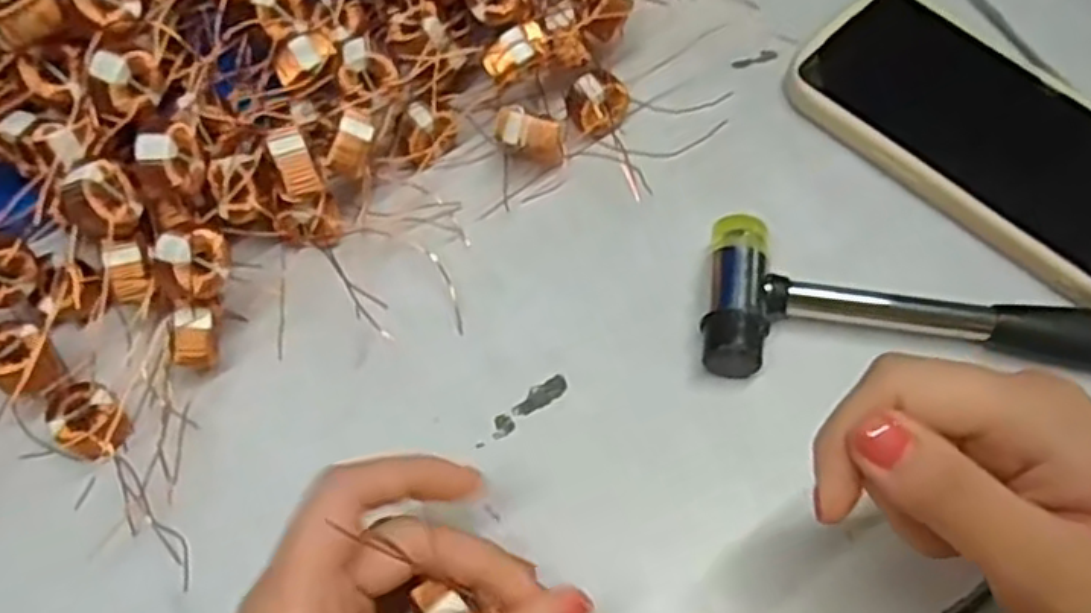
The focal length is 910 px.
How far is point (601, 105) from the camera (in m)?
0.36
